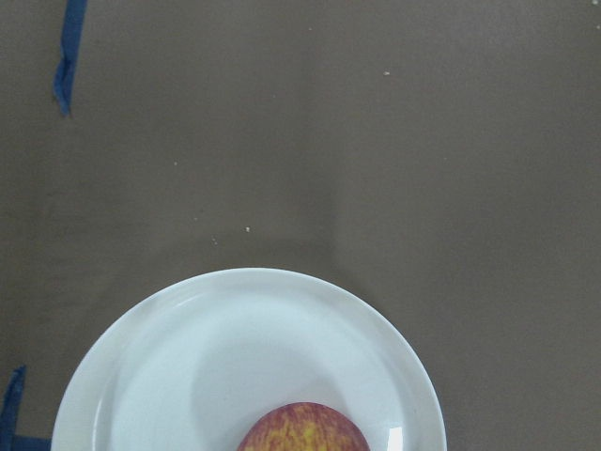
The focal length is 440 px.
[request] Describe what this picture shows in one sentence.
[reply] A round red and yellow fruit, partly cut off by the bottom edge of the photo, sits on a white plate on a brownish-grey surface with pieces of blue tape on it.
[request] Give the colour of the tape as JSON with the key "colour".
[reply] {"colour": "blue"}
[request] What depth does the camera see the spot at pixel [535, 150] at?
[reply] 23 cm
